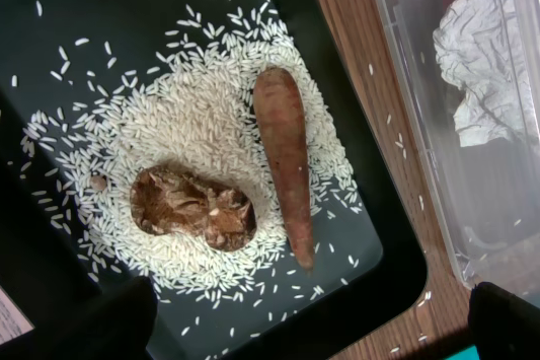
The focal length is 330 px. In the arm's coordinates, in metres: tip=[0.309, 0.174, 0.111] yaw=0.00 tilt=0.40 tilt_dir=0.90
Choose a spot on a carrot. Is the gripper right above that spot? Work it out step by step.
Carrot: at (278, 100)
Where the gripper would land: (265, 207)
Offset right in the image ~ 0.005 m
Offset up in the image ~ 0.062 m
Image right, in the arm's axes = (cos(yaw), sin(yaw)) = (cos(0.00), sin(0.00)) = (1.000, 0.000)
Image up, in the arm's axes = (-sin(yaw), cos(yaw)) = (0.000, 1.000)
Move = offset right * image right + offset up * image up = 0.005 * (1.000, 0.000) + 0.062 * (0.000, 1.000) = (0.005, 0.062) m
New position = tip + move = (0.309, 0.174) + (0.005, 0.062) = (0.314, 0.236) m
Distance to move = sqrt(0.005**2 + 0.062**2) = 0.062 m
Lined up (within 0.02 m)? 0.062 >= 0.02, so no
